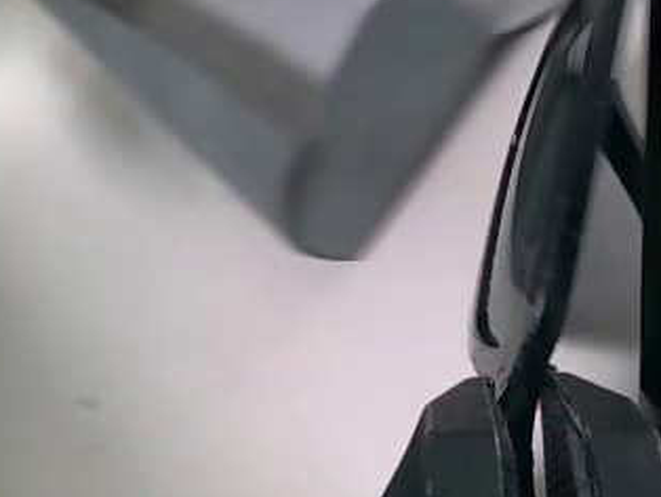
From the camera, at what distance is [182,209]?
0.22 metres

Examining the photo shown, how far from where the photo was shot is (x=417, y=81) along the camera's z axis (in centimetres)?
17.4

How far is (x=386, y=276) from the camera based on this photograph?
0.549 feet

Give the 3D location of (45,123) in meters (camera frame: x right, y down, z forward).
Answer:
(-0.088, -0.038, 0.277)

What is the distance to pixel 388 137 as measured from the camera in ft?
0.57

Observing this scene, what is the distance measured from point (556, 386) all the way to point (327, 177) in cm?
9.7

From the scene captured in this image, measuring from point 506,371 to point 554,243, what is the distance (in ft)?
0.05

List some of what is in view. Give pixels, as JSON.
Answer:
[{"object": "glasses", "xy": [556, 188]}]

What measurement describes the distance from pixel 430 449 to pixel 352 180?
10.7 cm

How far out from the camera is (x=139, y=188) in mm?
232

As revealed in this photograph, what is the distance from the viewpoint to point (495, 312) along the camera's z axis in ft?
0.39

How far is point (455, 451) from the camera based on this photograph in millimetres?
72

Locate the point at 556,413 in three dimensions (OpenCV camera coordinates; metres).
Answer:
(0.022, 0.016, 0.078)

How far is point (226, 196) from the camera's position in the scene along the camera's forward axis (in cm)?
20.8
